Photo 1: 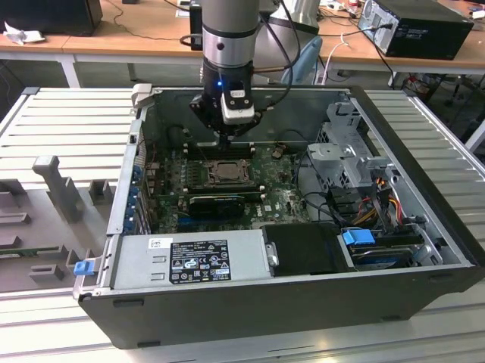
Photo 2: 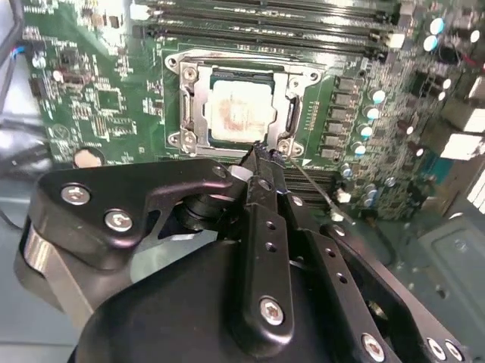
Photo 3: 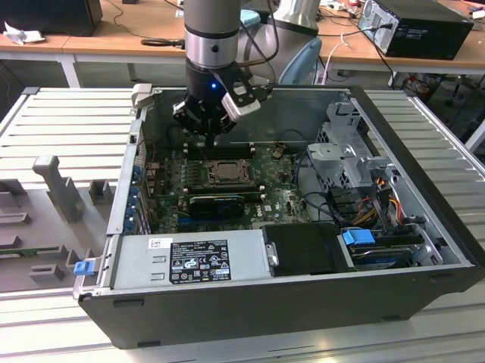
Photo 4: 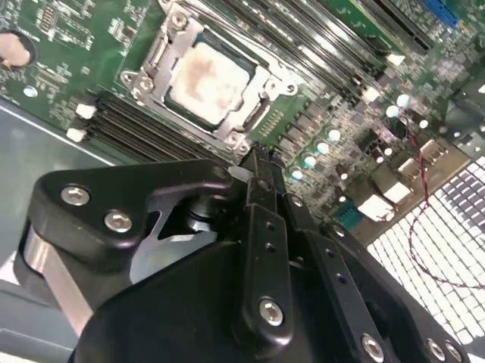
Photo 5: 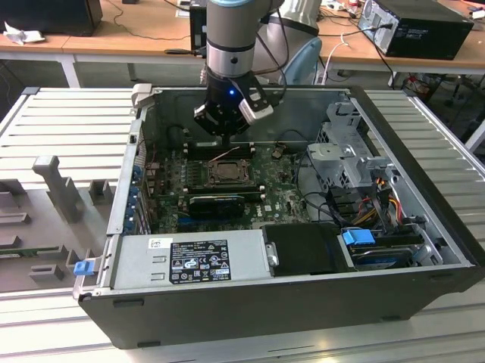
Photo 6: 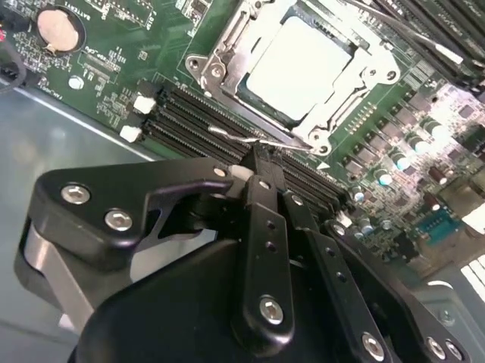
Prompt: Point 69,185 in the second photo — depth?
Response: Depth: 7.1 cm.

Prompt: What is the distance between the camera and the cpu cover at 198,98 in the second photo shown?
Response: 20.1 cm.

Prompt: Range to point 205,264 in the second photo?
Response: Point 205,264 in the second photo sits about 7.5 cm away.

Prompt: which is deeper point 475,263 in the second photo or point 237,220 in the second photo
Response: That's point 475,263 in the second photo.

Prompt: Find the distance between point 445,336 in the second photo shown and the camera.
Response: Approximately 8.4 cm.

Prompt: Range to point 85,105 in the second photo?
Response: Roughly 21.2 cm.

